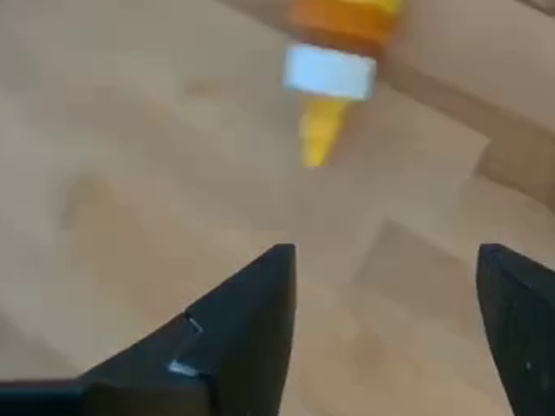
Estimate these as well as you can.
- i need the depth for the surface at (52, 212)
- 234 mm
- I want to know how far the surface at (315, 237) is from the camera.
- 193 mm
- distance from camera to the surface at (199, 337)?
- 70 mm
- Between the surface at (113, 361) and the surface at (489, 266), which is nearer the lens?
- the surface at (113, 361)
- Depth reading at the surface at (544, 371)?
- 75 mm
- Let me check the distance from the surface at (252, 368) to the surface at (315, 237).
- 119 mm
- What depth does the camera see the surface at (252, 368) at?
- 76 mm
- Quick check: how far is the surface at (489, 266) from the surface at (544, 371)?
- 23 mm
